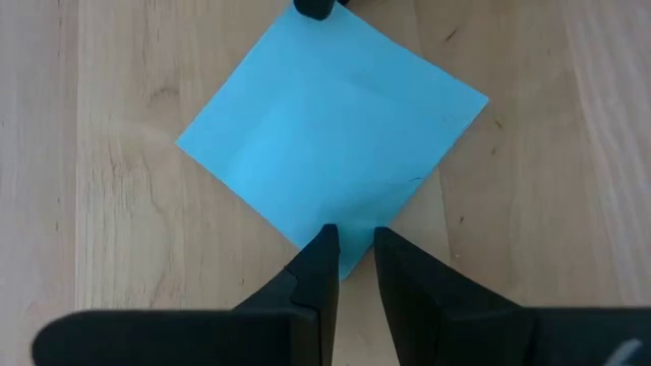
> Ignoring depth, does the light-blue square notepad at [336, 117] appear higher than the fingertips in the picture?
yes
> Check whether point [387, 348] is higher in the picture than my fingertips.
no
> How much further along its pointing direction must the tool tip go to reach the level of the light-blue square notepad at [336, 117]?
0.009 metres
